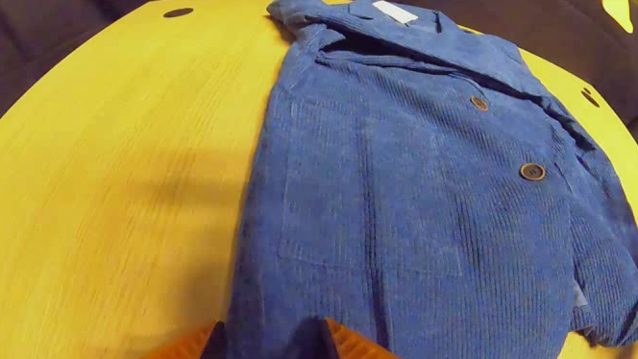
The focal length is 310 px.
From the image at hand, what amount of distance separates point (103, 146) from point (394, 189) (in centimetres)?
22.1

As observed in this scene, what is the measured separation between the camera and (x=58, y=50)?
0.457 meters

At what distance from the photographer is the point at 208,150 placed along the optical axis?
0.205 m

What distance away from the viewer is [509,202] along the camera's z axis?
19.5 cm

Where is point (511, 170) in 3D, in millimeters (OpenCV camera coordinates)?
(161, -15, 220)

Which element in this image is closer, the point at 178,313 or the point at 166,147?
the point at 178,313

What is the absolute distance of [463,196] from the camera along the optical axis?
197 mm

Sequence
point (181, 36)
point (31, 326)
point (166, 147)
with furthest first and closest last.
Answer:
point (181, 36) > point (166, 147) > point (31, 326)

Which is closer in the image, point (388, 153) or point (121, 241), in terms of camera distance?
point (121, 241)

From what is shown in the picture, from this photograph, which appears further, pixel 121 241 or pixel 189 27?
pixel 189 27

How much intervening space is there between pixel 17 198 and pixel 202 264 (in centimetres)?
18.5

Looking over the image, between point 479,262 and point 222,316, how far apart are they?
0.153 m

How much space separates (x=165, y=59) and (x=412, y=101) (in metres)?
0.264

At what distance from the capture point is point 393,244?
16.5 cm

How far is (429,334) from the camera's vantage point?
13.4 cm

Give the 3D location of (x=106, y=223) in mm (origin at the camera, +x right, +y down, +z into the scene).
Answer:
(-134, 27, 159)

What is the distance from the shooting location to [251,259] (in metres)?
0.147

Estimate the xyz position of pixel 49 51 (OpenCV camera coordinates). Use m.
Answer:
(-0.583, -0.381, 0.439)

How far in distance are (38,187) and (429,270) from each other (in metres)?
0.289

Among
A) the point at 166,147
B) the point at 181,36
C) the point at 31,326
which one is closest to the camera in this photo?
the point at 31,326

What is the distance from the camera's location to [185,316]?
131 mm

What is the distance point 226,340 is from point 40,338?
12.6cm

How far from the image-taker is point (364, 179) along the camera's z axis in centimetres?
19.6
